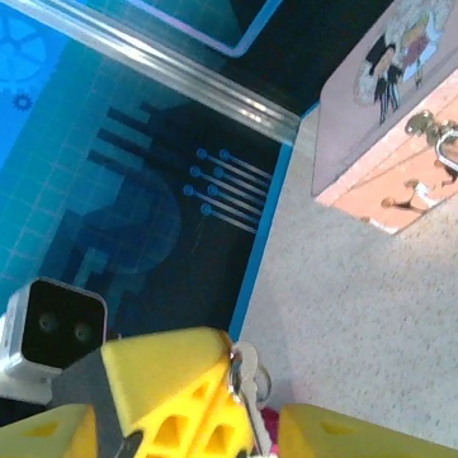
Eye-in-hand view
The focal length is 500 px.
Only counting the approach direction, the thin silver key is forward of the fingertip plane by 4.8 cm.
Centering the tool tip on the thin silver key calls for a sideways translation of 1.8 cm to the right.
